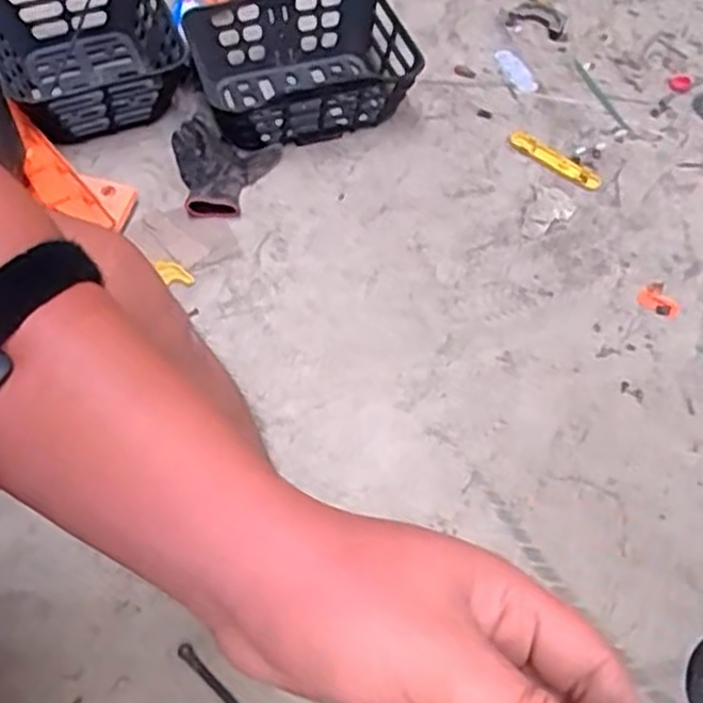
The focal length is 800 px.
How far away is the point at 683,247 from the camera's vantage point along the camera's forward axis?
1083 mm

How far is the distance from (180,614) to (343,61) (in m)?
0.85

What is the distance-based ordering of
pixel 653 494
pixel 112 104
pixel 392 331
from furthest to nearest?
pixel 112 104
pixel 392 331
pixel 653 494

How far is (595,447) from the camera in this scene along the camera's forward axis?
927 mm

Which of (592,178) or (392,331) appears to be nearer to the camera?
(392,331)

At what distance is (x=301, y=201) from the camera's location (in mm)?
1098

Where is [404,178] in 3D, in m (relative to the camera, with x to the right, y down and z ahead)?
(0.076, -0.249, 1.145)

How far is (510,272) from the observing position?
105.2cm

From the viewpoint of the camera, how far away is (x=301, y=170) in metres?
1.14

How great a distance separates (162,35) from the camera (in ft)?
3.93

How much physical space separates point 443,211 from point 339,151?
7.09 inches

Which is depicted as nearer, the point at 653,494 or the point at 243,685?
the point at 243,685

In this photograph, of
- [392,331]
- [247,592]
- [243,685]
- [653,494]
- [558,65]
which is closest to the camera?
[247,592]

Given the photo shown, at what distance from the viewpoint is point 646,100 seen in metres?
1.25

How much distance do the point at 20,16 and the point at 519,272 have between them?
865 mm

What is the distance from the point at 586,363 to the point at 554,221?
0.753 ft

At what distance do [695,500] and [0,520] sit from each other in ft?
2.42

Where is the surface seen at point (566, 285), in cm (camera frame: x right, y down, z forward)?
(27.6, -8.5, 104.0)

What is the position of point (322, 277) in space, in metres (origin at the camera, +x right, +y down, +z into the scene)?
(-0.038, -0.097, 1.041)

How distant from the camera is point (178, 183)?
1.12m

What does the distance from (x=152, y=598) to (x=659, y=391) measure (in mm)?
616

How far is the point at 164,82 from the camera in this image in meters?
1.16
